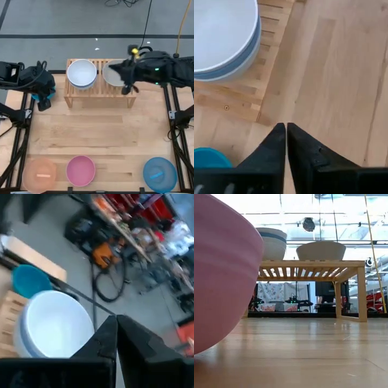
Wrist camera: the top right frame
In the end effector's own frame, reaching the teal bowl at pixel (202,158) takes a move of 17.6 cm to the left, 21.9 cm down and 24.1 cm forward.
